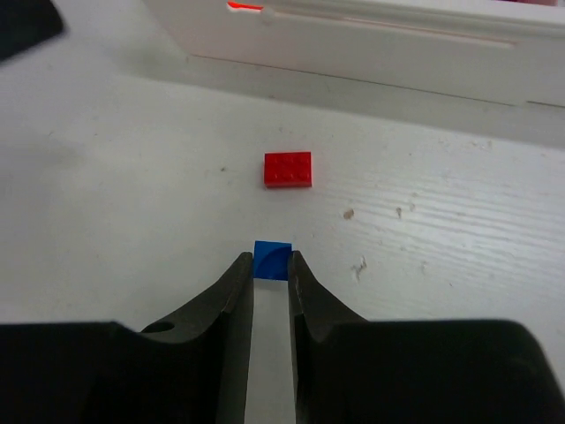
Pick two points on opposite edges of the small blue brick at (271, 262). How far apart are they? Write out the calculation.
True size ~ 1.5 cm
Edges: (270, 278), (273, 242)
Size in the image = sqrt((273 - 270)**2 + (278 - 242)**2) = 36 px
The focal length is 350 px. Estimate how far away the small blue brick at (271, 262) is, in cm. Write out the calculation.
Distance = focal length * true size / size in the image = 350 * 1.5 / 36 = 14.6 cm
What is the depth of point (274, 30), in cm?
15.9
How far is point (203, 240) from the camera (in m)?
0.180
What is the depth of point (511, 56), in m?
0.138
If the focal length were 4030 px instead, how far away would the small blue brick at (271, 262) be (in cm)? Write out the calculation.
Distance = focal length * true size / size in the image = 4030 * 1.5 / 36 = 167.9 cm
